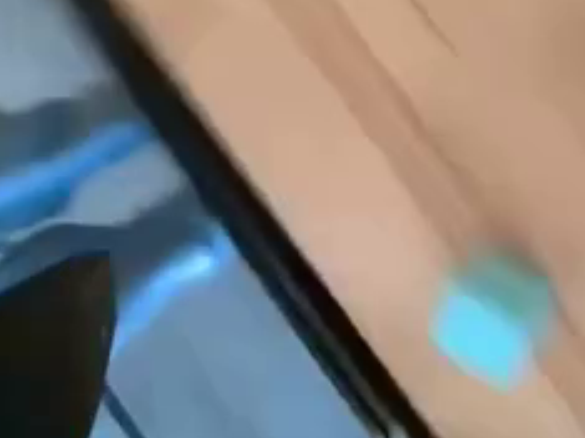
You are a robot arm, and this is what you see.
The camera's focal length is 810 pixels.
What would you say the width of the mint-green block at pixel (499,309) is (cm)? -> 4.1 cm
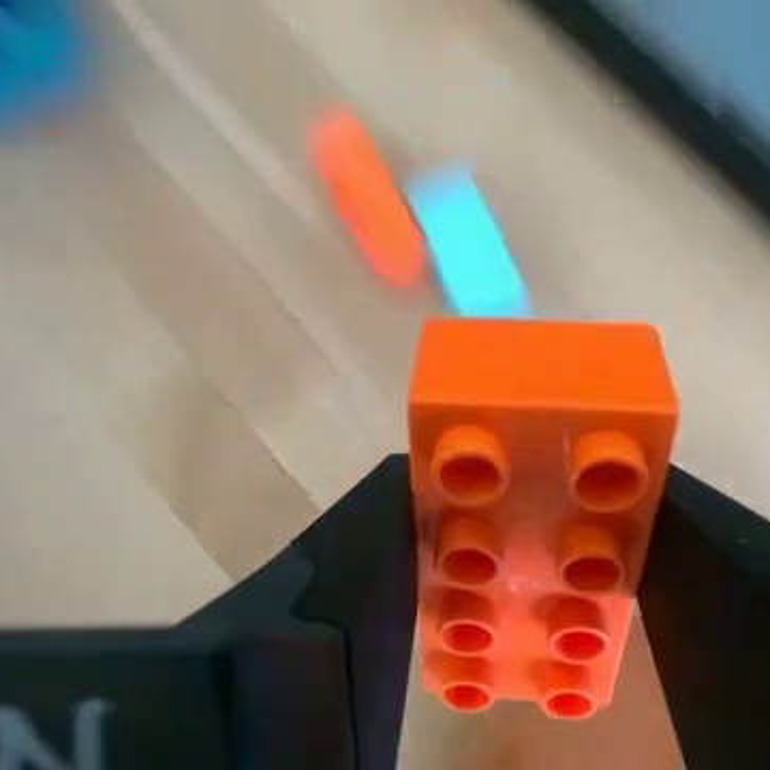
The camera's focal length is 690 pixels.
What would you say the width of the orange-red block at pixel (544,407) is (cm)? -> 3.0 cm
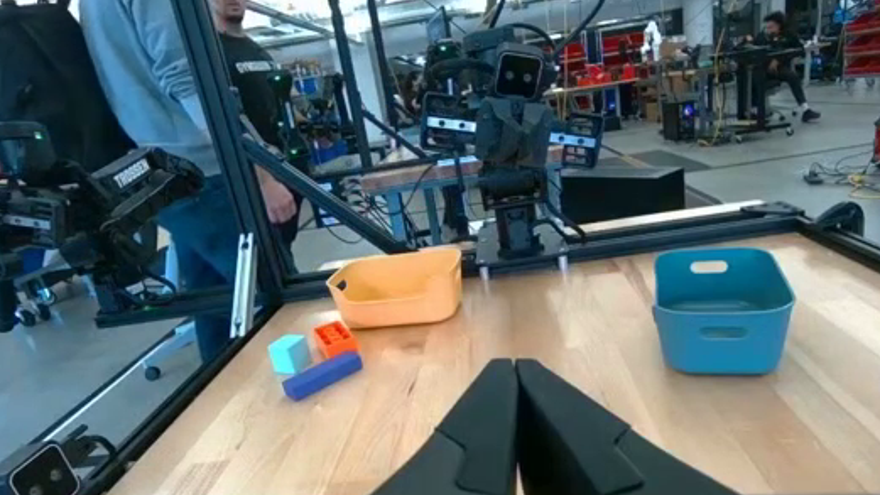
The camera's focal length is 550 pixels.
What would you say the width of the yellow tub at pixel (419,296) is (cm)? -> 14.9 cm
